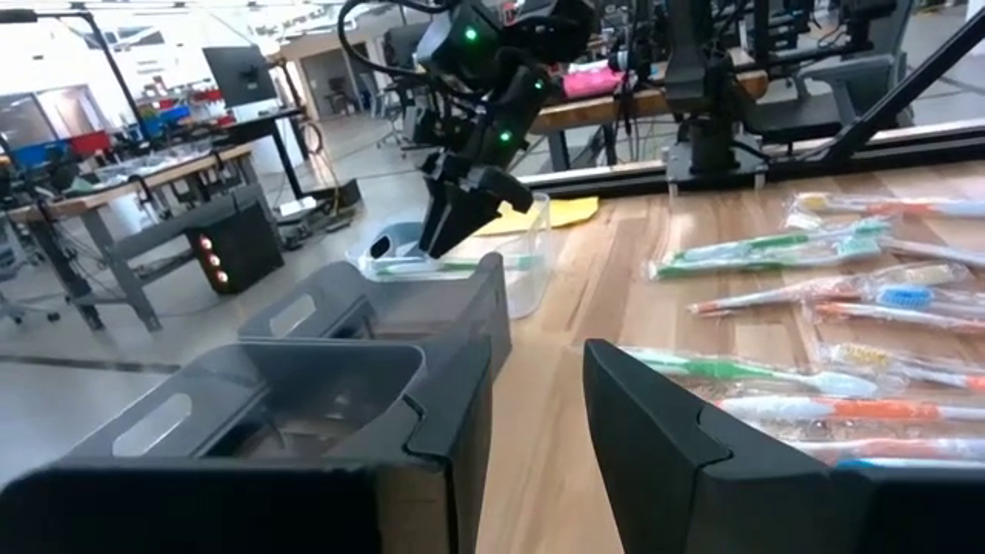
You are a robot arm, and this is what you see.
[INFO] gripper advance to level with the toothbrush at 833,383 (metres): 0.182
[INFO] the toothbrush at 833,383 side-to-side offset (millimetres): right: 207
